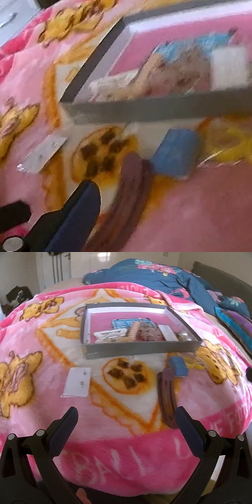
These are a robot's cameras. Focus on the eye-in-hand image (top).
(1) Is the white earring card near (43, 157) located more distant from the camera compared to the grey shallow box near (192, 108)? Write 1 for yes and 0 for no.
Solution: 1
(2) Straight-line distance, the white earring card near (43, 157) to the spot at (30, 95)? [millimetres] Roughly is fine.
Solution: About 222 mm.
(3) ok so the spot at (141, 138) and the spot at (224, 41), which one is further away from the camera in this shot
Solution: The spot at (224, 41).
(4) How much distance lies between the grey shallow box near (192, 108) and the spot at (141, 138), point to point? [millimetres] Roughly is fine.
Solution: About 65 mm.
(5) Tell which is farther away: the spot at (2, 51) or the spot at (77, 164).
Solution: The spot at (2, 51).
